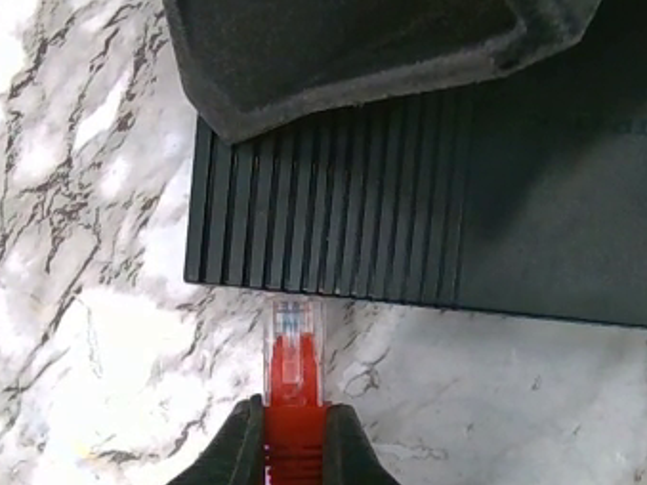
Between pixel column 153, row 266 and pixel column 312, row 167, which is further from where the shot was taken?
Answer:
Pixel column 153, row 266.
how far away is pixel column 233, row 426 from the camera in this shot
Answer:
0.127 m.
Pixel column 60, row 222 — depth?
Answer:
0.175 m.
I need to know if pixel column 58, row 144 is closer than 0.1 m to the camera.
Answer:
No.
Which is further into the scene, pixel column 16, row 314 or pixel column 439, row 172?
Answer:
Pixel column 16, row 314.
Measure the straight-line distance from pixel column 153, row 266 to pixel column 233, row 426.
Answer:
0.055 m.
Next, the distance between pixel column 58, row 144 and pixel column 439, row 172.
Answer:
0.093 m.
